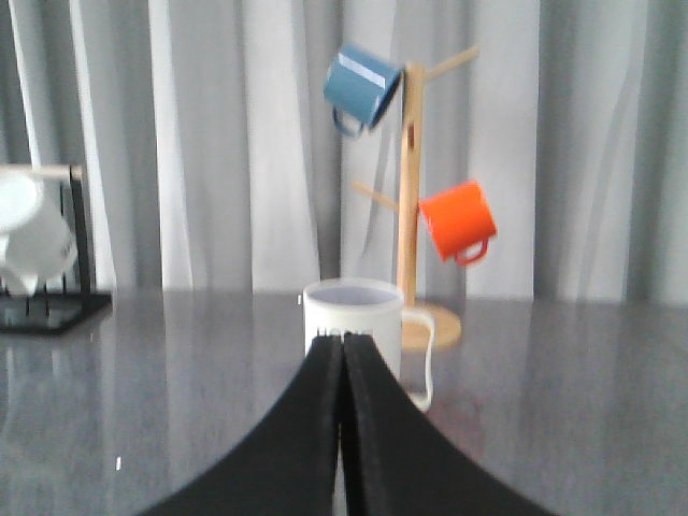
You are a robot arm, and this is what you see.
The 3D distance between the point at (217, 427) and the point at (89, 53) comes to 56cm.
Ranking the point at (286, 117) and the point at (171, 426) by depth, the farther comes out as the point at (286, 117).
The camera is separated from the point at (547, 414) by 44cm.
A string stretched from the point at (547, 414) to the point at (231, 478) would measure 44cm.
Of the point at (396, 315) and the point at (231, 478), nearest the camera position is the point at (231, 478).
